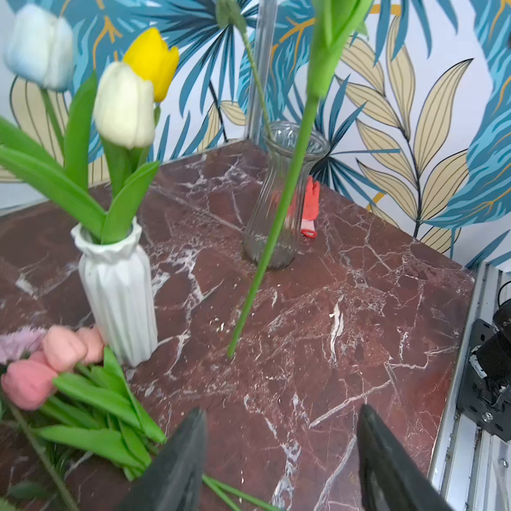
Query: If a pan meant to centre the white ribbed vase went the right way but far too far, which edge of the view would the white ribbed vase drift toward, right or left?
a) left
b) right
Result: b
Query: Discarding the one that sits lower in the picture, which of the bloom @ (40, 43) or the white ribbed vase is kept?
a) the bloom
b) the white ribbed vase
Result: a
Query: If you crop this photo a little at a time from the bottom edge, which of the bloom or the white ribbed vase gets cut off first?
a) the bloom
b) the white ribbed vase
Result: b
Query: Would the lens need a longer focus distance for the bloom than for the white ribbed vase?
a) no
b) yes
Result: a
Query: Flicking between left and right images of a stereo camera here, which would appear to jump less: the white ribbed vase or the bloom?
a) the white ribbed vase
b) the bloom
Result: a
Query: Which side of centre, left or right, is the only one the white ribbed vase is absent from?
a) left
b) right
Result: b
